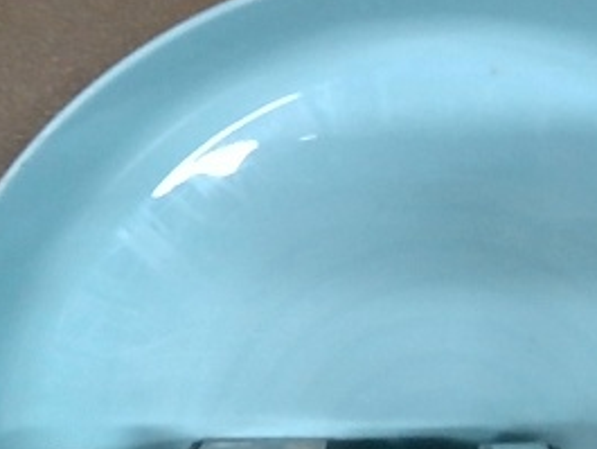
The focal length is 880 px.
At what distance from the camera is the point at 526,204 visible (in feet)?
0.500

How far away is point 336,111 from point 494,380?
56 millimetres

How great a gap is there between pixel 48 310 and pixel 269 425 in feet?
0.144

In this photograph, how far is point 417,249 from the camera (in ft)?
0.510

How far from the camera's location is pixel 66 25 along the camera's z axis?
0.168 meters

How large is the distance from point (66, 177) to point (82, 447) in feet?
0.163

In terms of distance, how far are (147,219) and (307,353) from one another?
0.122ft

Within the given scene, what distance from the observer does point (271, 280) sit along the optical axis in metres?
0.159

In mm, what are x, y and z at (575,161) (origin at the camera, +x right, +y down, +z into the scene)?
(49, -11, 150)

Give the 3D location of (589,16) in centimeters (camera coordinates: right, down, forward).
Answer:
(4.9, -3.5, 14.2)

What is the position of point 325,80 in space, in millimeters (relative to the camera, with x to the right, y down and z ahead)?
(5, -25, 154)

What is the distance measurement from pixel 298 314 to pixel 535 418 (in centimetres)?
4.7

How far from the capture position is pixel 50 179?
15.3cm

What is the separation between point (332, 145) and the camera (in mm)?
155

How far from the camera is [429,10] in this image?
0.147 m

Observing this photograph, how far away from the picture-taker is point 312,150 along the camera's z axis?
6.13 inches

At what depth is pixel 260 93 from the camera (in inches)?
6.08
